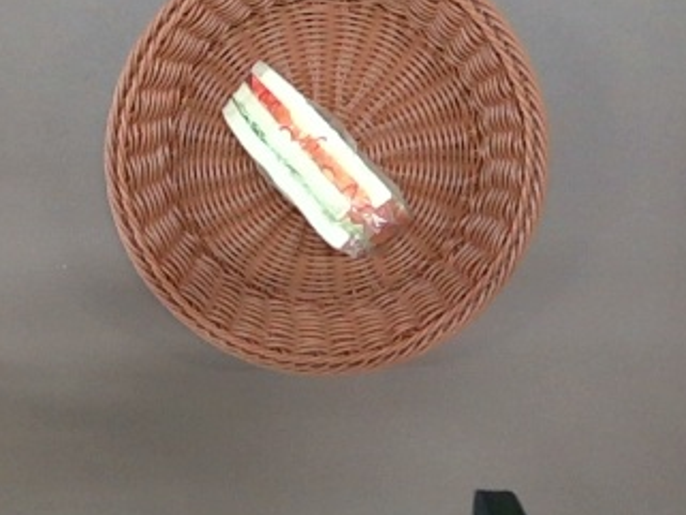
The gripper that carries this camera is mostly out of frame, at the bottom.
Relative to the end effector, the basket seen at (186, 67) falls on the left.
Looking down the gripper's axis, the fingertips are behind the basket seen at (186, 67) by 0.430 m.
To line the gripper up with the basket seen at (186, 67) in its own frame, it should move 0.061 m left and 0.100 m up.
